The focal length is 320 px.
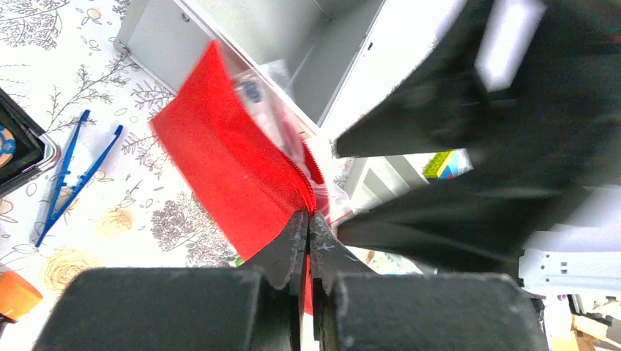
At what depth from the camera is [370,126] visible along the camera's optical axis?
0.620 feet

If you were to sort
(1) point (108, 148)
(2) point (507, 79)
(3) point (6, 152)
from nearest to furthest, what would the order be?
(2) point (507, 79), (3) point (6, 152), (1) point (108, 148)

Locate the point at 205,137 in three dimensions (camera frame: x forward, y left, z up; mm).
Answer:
(160, 54, 21)

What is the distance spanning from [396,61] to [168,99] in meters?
0.412

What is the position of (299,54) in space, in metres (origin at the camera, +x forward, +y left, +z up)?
(0.408, 0.016, 0.162)

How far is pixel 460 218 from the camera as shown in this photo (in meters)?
0.134

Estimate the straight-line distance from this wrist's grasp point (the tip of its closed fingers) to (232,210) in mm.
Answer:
43

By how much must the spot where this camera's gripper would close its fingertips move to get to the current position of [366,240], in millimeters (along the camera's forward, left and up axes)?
(6, -29, -12)

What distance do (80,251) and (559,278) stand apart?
21.85 inches

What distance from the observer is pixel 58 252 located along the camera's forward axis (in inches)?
9.18

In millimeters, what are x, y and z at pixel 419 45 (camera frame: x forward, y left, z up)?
(619, -213, 264)

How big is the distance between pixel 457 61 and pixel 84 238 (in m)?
0.286

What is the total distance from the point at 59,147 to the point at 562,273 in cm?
58.6

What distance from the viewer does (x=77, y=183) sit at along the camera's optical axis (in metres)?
0.243

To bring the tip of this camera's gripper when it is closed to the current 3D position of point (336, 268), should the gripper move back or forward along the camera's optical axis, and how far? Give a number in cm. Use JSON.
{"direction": "back", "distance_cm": 6.9}

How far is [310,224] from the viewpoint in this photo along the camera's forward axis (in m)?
0.125

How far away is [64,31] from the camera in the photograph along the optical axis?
24.7cm

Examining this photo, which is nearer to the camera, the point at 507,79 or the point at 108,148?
the point at 507,79

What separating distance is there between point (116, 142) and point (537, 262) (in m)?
0.551

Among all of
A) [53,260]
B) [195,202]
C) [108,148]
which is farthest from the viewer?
[195,202]

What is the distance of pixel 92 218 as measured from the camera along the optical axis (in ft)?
0.815

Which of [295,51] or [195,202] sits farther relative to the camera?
[295,51]

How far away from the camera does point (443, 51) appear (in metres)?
0.156

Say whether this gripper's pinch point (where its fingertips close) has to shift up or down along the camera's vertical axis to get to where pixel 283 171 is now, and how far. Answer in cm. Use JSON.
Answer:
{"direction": "up", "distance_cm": 2.2}

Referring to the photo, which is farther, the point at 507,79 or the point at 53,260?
the point at 53,260

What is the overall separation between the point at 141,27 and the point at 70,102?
84 mm

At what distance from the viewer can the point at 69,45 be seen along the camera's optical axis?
24.9 centimetres
